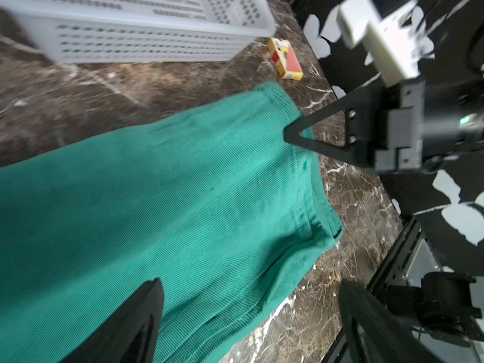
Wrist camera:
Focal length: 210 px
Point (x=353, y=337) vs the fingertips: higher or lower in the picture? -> lower
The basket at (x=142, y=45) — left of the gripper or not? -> yes
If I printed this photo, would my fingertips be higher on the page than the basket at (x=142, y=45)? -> no
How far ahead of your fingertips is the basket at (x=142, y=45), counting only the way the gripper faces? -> approximately 0.252 m
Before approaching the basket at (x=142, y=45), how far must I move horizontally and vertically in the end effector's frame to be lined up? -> left: 0.147 m, up: 0.103 m
